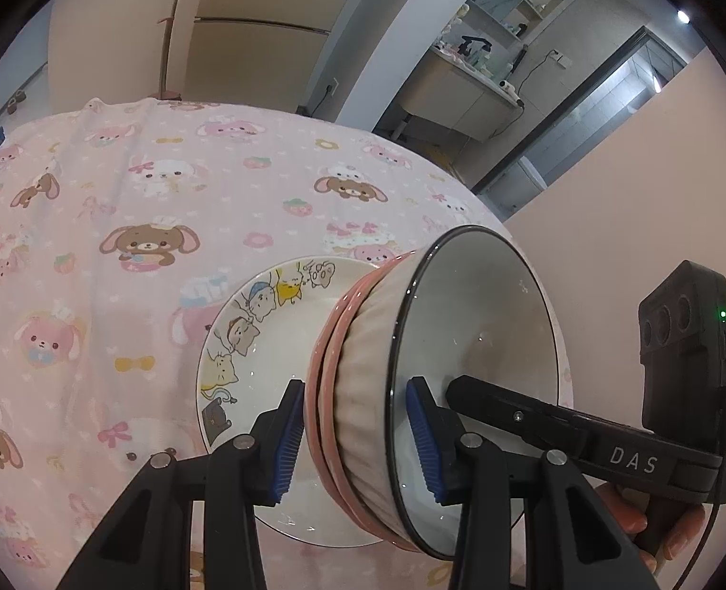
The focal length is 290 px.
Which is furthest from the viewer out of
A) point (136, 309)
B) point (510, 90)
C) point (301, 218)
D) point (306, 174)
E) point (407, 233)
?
point (510, 90)

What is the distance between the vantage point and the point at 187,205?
23.6cm

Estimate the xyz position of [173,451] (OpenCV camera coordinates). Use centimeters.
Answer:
(-13.0, 10.5, 14.7)

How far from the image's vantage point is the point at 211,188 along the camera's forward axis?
258 mm

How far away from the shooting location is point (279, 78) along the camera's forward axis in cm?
91.6

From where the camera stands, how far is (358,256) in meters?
0.300

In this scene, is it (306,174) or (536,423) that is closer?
(536,423)

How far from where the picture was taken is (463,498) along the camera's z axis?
59 millimetres

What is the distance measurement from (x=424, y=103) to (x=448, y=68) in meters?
0.270

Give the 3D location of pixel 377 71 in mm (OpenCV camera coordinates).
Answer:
(76, -1055, 1082)

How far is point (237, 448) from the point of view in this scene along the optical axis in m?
0.068

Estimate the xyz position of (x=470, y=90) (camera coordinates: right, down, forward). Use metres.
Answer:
(0.601, -1.147, 1.255)

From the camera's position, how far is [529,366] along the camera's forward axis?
12.8 centimetres

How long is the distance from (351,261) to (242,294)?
88 mm

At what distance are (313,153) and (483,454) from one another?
379 mm

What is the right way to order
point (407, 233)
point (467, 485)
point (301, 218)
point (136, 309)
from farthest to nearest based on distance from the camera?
point (407, 233) > point (301, 218) > point (136, 309) > point (467, 485)

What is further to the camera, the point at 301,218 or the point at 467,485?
the point at 301,218

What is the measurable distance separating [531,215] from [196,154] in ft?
2.215

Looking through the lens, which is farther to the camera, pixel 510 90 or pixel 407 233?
pixel 510 90

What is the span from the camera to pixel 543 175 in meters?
2.760

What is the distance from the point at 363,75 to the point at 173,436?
4.822ft

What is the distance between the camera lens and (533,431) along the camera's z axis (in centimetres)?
9.7

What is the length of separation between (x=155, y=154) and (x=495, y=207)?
2.513 metres
